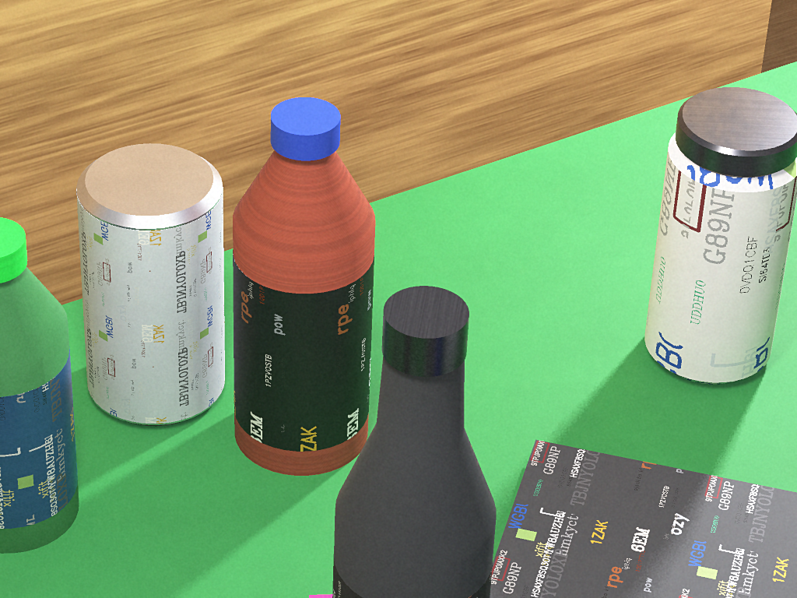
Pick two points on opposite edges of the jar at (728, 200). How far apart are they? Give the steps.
Actual size ~ 14.6 cm
Edge pixels: (706, 383), (743, 88)
Size in the image = sqrt((743 - 706)**2 + (383 - 88)**2) = 297 px
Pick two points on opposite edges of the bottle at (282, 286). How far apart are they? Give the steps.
Actual size ~ 6.2 cm
Edge pixels: (233, 286), (373, 286)
Size in the image = 373 - 233 = 140 px
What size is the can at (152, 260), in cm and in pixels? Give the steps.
Actual size ~ 13.4 cm
Edge pixels: (146, 143), (162, 425)
Size in the image = sqrt((162 - 146)**2 + (425 - 143)**2) = 282 px
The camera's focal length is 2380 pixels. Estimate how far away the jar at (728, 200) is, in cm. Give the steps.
Depth = focal length * actual size / size in the image = 2380 * 14.6 / 297 = 117.0 cm
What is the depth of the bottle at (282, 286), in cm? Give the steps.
Depth = focal length * actual size / size in the image = 2380 * 6.2 / 140 = 105.4 cm
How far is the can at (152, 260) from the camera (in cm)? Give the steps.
Depth = focal length * actual size / size in the image = 2380 * 13.4 / 282 = 113.1 cm
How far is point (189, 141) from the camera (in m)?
1.342
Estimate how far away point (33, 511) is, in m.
1.046
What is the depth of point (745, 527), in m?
1.073
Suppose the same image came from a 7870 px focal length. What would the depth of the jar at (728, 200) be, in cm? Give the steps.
Depth = focal length * actual size / size in the image = 7870 * 14.6 / 297 = 386.9 cm
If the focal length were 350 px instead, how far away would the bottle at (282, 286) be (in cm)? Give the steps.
Depth = focal length * actual size / size in the image = 350 * 6.2 / 140 = 15.5 cm
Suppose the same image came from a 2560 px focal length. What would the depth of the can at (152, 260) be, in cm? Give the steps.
Depth = focal length * actual size / size in the image = 2560 * 13.4 / 282 = 121.6 cm
